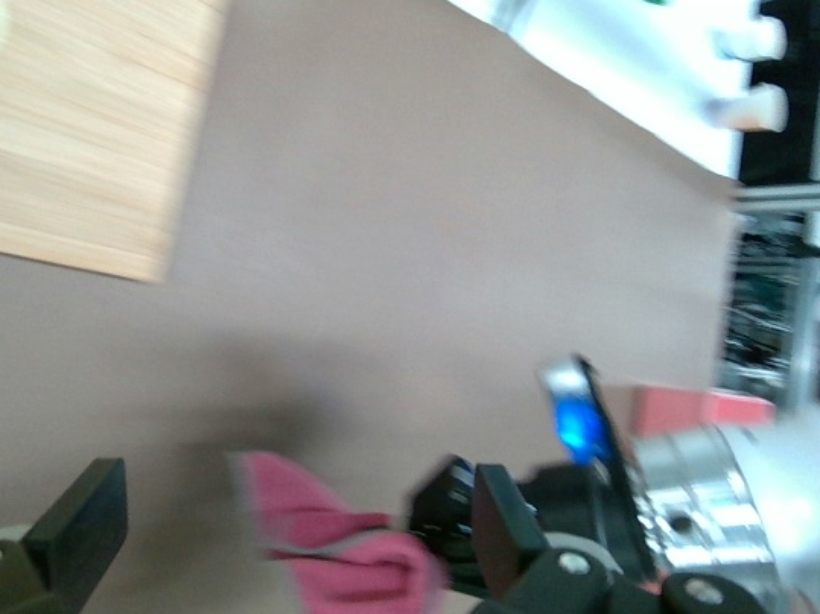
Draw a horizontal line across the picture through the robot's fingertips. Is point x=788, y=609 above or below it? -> Point x=788, y=609 appears below the robot's fingertips in the picture.
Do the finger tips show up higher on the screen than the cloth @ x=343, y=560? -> Yes.
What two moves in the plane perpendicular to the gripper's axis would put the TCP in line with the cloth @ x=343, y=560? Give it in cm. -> Move the gripper 1.3 centimeters right and 11.2 centimeters down.
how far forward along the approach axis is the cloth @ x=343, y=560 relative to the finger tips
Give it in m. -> Roughly 0.154 meters ahead of the tips.
